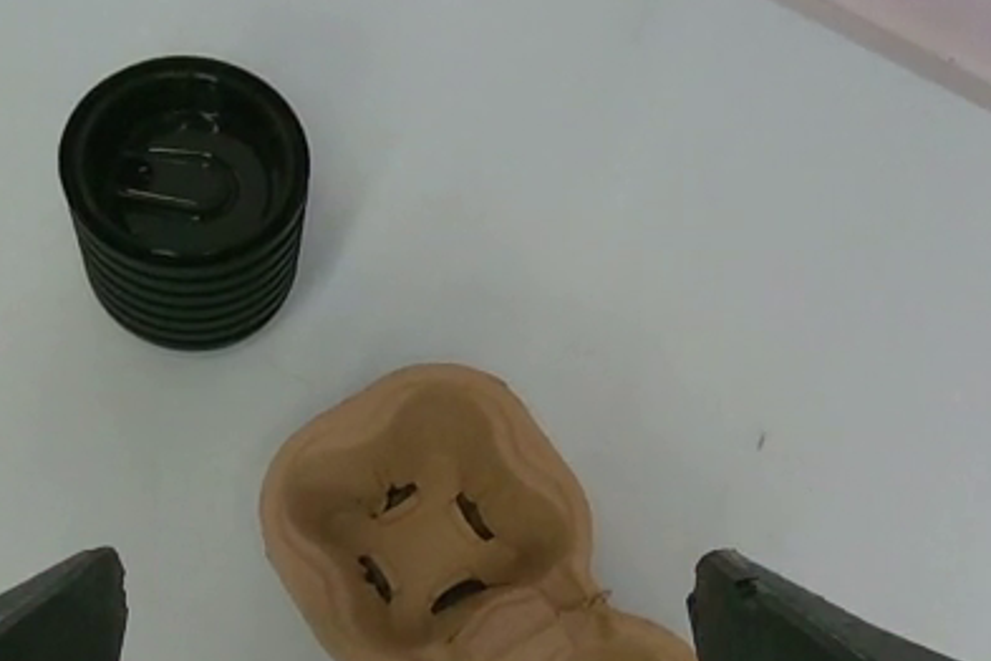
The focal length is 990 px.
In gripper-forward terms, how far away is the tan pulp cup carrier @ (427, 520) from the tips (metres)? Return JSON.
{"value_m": 0.143}
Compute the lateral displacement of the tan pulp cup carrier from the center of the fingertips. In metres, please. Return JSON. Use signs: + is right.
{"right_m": 0.007}
